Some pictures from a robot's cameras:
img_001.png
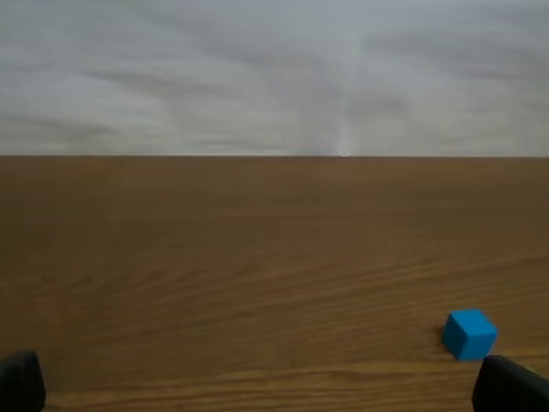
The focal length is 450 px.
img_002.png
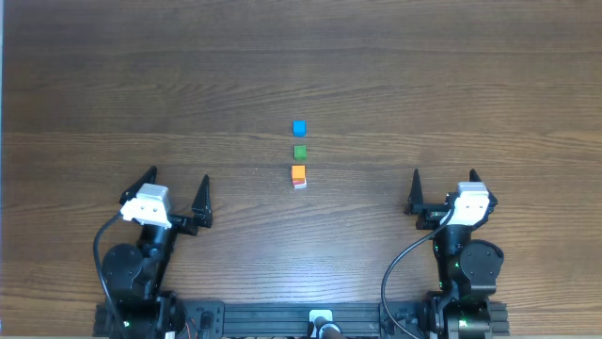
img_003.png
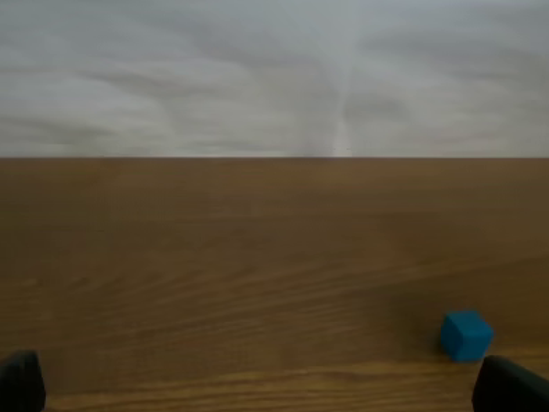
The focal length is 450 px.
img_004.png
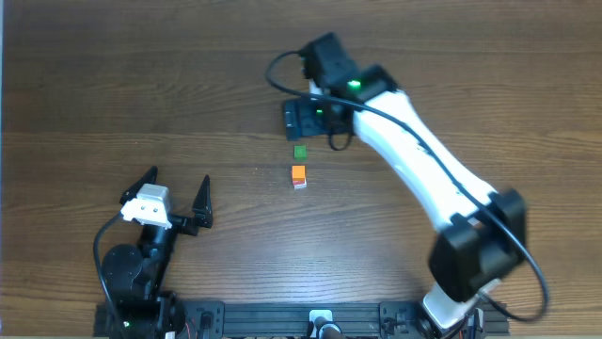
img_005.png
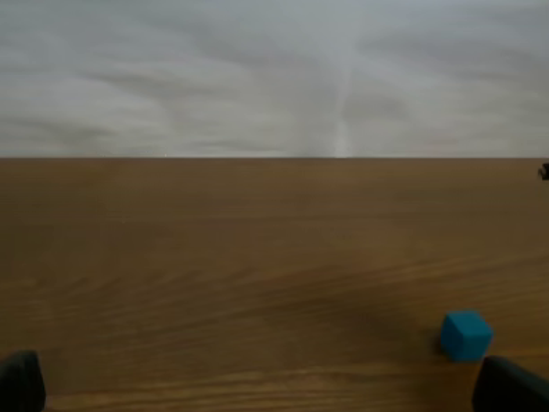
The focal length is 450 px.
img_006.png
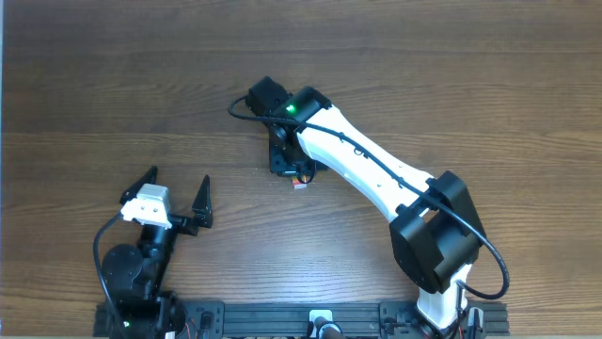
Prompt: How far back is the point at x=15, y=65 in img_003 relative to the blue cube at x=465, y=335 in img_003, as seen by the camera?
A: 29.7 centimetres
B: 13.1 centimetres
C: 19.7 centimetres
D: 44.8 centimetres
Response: C

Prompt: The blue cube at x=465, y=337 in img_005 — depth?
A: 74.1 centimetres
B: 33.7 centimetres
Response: B

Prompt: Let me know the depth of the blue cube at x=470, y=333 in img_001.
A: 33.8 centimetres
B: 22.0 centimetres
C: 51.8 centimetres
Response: A

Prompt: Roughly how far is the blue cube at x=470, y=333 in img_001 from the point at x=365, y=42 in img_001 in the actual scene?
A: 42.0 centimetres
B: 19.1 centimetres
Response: A

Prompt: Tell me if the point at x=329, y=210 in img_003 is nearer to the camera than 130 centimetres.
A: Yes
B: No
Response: A

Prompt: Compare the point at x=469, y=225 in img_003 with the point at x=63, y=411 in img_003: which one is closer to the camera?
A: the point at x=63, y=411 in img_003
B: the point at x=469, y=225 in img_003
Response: A

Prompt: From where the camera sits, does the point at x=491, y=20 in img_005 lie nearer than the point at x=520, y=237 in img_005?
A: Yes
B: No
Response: B

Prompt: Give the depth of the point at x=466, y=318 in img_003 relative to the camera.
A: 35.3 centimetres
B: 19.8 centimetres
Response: A

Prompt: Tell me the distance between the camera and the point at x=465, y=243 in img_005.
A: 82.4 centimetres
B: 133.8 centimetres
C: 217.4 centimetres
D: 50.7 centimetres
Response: D

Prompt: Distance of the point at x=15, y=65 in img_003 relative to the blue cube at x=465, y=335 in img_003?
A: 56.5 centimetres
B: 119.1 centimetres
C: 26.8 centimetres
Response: A

